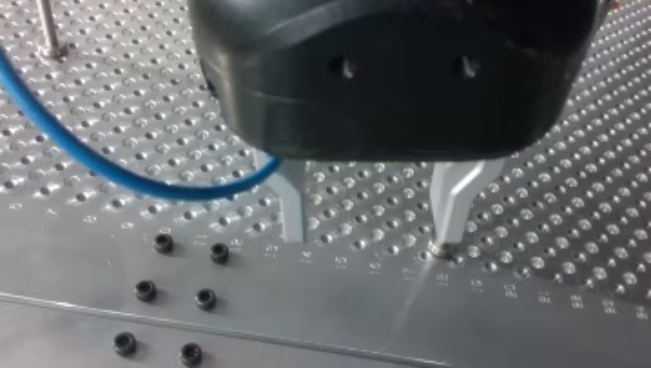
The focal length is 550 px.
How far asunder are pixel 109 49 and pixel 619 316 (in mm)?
389

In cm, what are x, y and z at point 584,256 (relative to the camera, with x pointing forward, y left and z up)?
(34.9, -16.4, -4.6)

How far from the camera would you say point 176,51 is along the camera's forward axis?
1.405 ft

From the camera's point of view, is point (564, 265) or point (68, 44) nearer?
point (564, 265)

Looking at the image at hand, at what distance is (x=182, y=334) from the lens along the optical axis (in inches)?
10.55

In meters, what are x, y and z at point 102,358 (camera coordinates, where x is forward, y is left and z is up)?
(0.254, 0.103, -0.080)

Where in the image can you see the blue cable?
(185,191)

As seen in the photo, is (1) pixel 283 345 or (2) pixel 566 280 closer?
(1) pixel 283 345

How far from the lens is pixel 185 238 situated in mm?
308

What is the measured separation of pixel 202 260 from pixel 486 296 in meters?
0.162

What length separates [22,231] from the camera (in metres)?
0.294

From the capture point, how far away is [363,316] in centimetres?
29.1

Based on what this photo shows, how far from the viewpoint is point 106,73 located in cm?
39.7

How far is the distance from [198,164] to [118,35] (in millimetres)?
154

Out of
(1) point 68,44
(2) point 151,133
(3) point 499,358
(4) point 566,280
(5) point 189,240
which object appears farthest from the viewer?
(1) point 68,44

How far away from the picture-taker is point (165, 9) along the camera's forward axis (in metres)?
0.467

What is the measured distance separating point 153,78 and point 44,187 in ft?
0.394

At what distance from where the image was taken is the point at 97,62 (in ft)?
1.323
